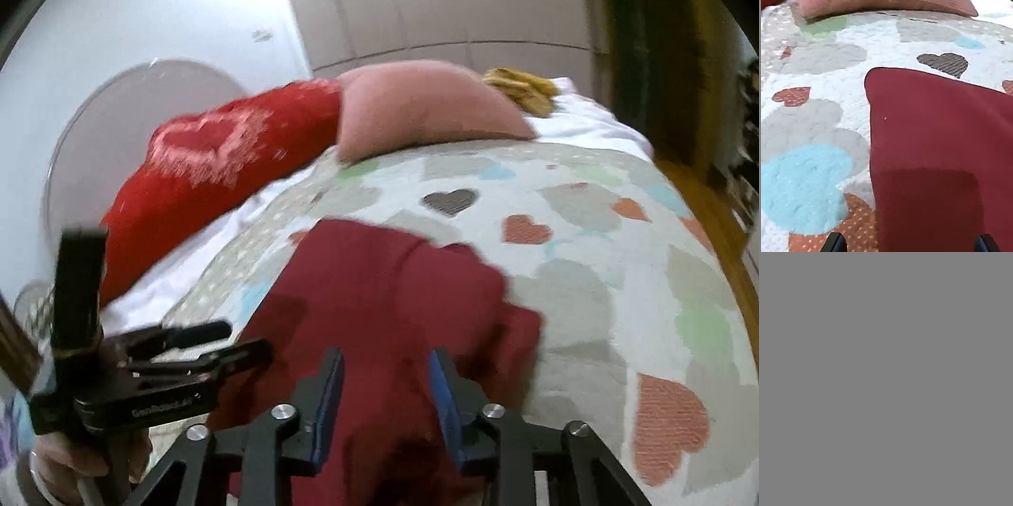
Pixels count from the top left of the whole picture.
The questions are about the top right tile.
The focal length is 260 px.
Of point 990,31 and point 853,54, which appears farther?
point 990,31

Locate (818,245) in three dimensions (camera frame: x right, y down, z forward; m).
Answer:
(-0.047, 0.077, 0.155)

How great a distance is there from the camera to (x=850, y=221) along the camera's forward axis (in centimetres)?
17.3

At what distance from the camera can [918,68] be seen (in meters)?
0.347

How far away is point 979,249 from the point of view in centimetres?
8.9

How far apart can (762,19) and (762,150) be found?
0.377 meters

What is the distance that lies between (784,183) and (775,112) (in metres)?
0.096

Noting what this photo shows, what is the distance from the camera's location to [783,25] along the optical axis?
1.394 ft

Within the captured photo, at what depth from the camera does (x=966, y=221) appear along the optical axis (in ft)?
0.403

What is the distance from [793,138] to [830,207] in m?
0.084

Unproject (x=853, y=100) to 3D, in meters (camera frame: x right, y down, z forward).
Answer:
(-0.037, -0.028, 0.282)

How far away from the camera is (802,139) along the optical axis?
231mm

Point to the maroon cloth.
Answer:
[976, 154]

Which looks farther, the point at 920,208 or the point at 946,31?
the point at 946,31

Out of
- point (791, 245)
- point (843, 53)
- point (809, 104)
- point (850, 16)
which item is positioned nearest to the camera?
point (791, 245)

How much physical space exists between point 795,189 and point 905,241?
0.360 ft

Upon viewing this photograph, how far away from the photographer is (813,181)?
0.198m

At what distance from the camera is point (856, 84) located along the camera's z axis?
307 mm
